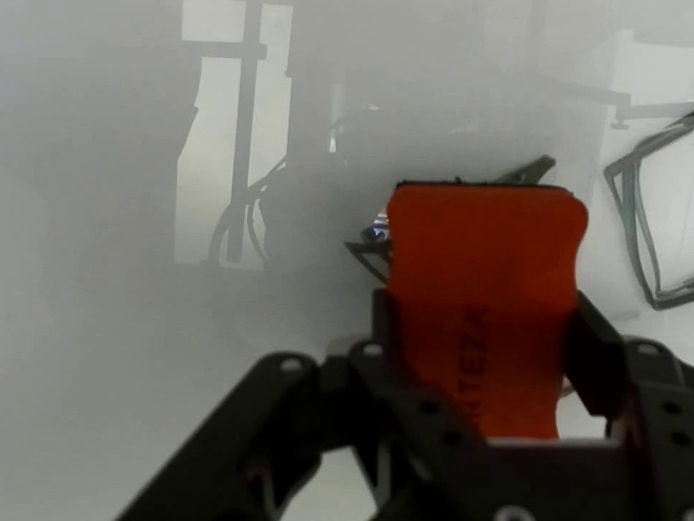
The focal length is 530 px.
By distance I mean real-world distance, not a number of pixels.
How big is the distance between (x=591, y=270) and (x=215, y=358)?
0.14 m

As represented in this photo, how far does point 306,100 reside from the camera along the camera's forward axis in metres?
0.18

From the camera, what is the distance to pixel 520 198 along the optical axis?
14.3 cm

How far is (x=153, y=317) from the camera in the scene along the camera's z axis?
19.8cm

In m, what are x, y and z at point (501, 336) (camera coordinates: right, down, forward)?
(0.044, 0.021, 0.149)

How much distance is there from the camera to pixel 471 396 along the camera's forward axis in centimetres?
15.3

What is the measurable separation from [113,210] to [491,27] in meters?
0.14

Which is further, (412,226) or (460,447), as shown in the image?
(412,226)

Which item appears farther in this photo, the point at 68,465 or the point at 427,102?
the point at 68,465

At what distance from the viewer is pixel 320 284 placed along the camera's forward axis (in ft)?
0.64

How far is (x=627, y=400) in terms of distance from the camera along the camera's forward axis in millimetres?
100

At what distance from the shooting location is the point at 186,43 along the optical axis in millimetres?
181

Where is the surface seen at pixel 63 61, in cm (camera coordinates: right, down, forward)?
(-9.4, -6.6, 18.3)

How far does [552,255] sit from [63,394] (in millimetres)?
180

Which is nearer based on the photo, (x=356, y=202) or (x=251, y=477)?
(x=251, y=477)

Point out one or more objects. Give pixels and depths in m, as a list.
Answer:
- board (128, 375): 0.202 m

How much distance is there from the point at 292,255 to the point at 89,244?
72 mm

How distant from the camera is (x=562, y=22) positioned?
175 mm
